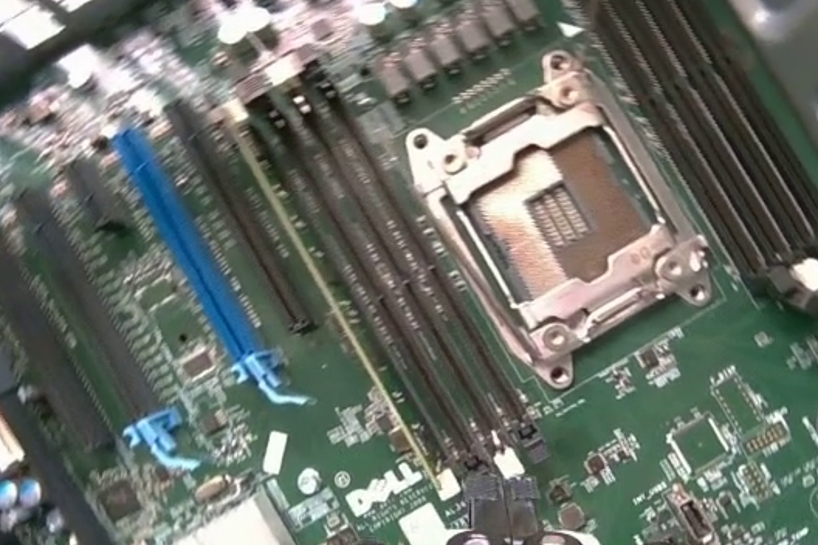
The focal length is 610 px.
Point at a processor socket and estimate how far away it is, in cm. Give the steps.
Location: (560, 220)
Endpoints: (495, 110), (622, 321)
Size in pixels = √((622 − 495)² + (321 − 110)²) = 246 px
Physical size ≈ 8.4 cm
Distance = focal length × physical size ÷ size in pixels = 610 × 8.4 ÷ 246 = 20.8 cm
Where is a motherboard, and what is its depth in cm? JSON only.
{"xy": [371, 228], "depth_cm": 20.9}
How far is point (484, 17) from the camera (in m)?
0.211
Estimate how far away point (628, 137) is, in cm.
21.3
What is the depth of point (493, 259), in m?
0.208
